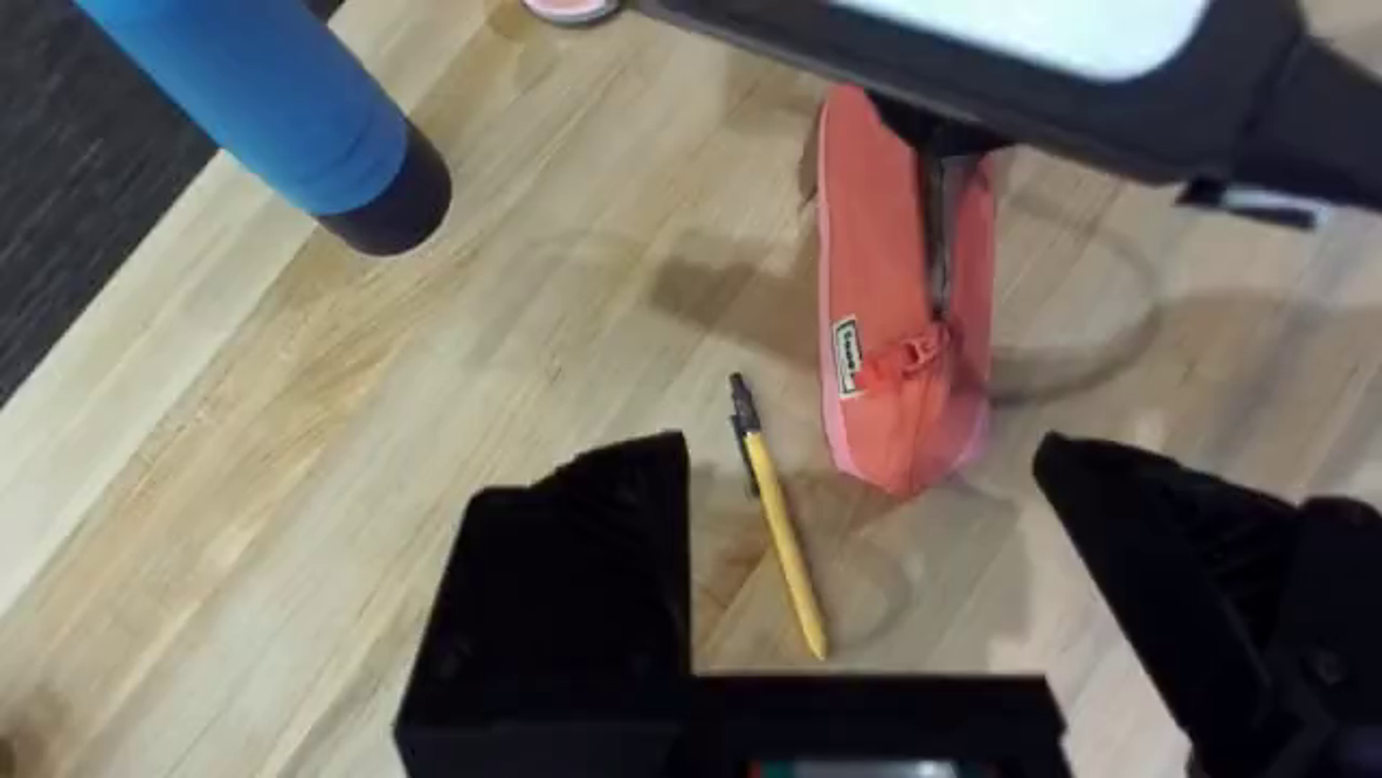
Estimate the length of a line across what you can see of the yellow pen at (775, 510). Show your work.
Real span ≈ 14.6 cm
Edges: (731, 377), (824, 658)
Span in pixels = √((824 − 731)² + (658 − 377)²) = 296 px
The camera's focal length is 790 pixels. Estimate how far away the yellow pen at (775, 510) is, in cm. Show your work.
Depth = focal length × real span ÷ span in pixels = 790 × 14.6 ÷ 296 = 39.0 cm
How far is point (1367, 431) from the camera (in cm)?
38.1
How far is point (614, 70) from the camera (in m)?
0.46
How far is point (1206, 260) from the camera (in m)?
0.41
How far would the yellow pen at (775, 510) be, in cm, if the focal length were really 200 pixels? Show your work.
Depth = focal length × real span ÷ span in pixels = 200 × 14.6 ÷ 296 = 9.9 cm
